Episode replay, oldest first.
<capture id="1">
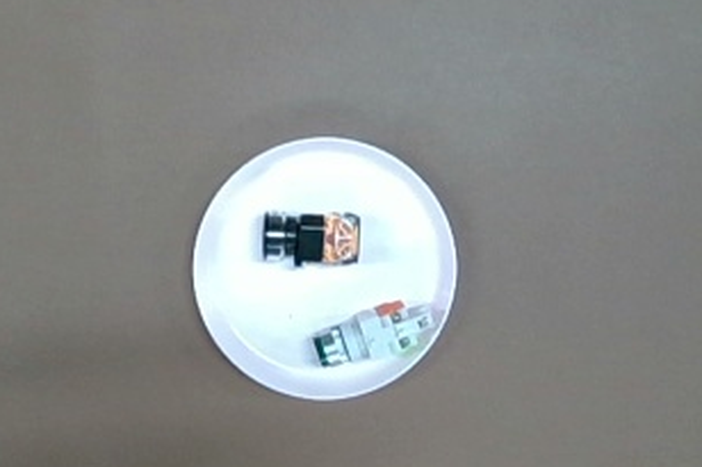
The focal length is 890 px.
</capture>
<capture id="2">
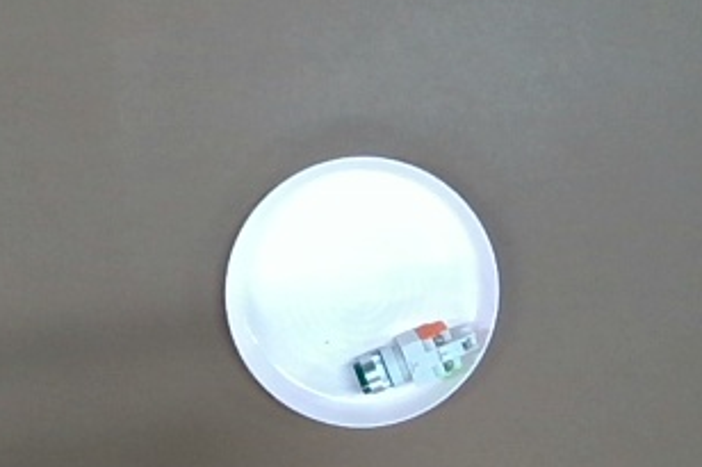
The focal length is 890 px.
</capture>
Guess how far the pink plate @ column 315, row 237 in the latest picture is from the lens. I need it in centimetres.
Around 60.6 centimetres

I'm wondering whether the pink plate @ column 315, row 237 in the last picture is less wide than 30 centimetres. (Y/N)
Y

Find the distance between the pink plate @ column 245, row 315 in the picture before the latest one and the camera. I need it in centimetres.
Around 63.9 centimetres

